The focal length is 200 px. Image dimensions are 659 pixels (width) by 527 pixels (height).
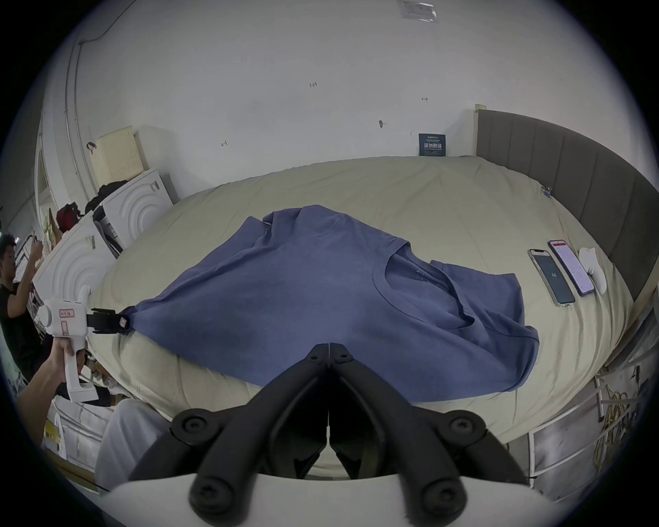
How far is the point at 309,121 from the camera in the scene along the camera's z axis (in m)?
0.926

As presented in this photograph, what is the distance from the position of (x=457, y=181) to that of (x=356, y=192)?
363mm

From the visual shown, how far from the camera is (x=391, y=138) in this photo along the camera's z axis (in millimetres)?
952

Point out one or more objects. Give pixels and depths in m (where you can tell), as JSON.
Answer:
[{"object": "headboard", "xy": [569, 172]}, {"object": "blue short-sleeved shirt", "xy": [321, 304]}, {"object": "bed", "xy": [464, 200], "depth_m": 0.436}]

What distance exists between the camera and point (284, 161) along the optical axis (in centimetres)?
109.8

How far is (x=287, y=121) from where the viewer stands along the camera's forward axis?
92.9cm

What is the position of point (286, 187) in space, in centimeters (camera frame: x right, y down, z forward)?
(-16.6, -29.4, 70.8)

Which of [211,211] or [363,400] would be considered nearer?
[363,400]

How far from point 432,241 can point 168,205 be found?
1705 millimetres

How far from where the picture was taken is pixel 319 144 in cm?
101.8

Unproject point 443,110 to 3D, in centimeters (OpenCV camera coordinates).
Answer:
(67.0, -90.1, 77.6)

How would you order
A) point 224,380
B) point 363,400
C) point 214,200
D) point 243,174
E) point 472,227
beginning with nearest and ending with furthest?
point 363,400
point 224,380
point 472,227
point 214,200
point 243,174

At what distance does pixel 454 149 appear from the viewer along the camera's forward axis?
3.030ft

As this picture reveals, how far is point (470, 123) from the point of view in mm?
783

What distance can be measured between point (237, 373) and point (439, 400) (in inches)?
8.93

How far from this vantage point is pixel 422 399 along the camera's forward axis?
0.480 feet

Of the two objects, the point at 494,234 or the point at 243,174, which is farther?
the point at 243,174

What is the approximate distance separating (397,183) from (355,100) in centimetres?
69.7
